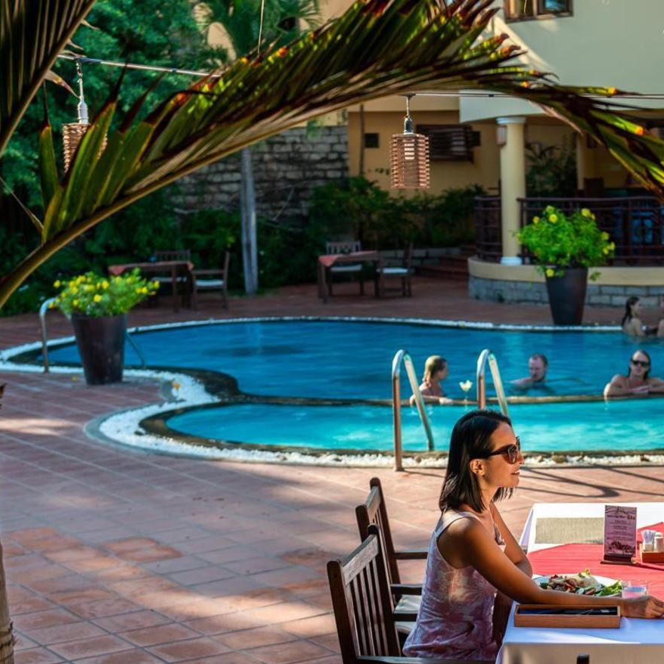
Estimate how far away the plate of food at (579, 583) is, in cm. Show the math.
Endpoints: (535, 578), (622, 591)
Real size ~ 26.7 cm
Size in the image = sqrt((622 - 535)**2 + (591 - 578)**2) = 88 px
Focal length ~ 1360 px
Depth = focal length * real size / size in the image = 1360 * 26.7 / 88 = 412.6 cm
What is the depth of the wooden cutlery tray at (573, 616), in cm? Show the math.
Endpoints: (513, 616), (621, 618)
Real size ~ 30.1 cm
Size in the image = sqrt((621 - 513)**2 + (618 - 616)**2) = 108 px
Depth = focal length * real size / size in the image = 1360 * 30.1 / 108 = 379.0 cm
